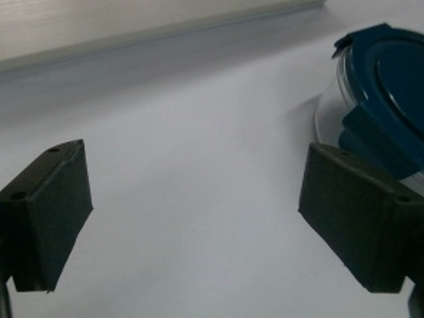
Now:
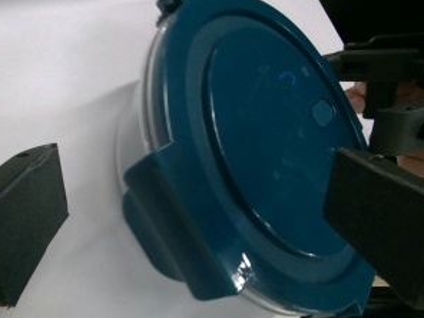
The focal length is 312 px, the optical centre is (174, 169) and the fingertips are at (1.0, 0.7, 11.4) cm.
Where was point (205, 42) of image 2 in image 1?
[371, 57]
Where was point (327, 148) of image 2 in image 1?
out of view
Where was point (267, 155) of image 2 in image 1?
out of view
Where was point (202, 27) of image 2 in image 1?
[367, 50]
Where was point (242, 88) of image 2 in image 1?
[404, 76]
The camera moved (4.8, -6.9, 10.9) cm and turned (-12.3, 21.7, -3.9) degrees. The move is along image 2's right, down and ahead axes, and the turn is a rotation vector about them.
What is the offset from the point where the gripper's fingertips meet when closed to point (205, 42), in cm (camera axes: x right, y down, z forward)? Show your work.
Same point in image 1: (371, 57)
Lens distortion: too large to triangulate
Depth by eye ≈ 12.3 cm
Right of the camera = (x - centre x) * depth / focal length = (205 - 174) * 12.3 / 312 = 1.2 cm
Down from the camera = (y - centre y) * depth / focal length = (42 - 169) * 12.3 / 312 = -5.0 cm
From the fingertips = (right, down, depth) - fingertips = (1.2, -5.0, 12.3) - (1.0, 0.7, 11.4) = (0.2, -5.7, 0.9) cm
Between the fingers? no
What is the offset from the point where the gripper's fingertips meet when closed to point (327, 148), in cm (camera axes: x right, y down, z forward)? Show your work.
Same point in image 1: out of view, so can't triangulate
Depth by eye ≈ 15.1 cm
Right of the camera = (x - centre x) * depth / focal length = (327 - 174) * 15.1 / 312 = 7.4 cm
Down from the camera = (y - centre y) * depth / focal length = (148 - 169) * 15.1 / 312 = -1.0 cm
From the fingertips = (right, down, depth) - fingertips = (7.4, -1.0, 15.1) - (1.0, 0.7, 11.4) = (6.4, -1.7, 3.7) cm
Between the fingers? no
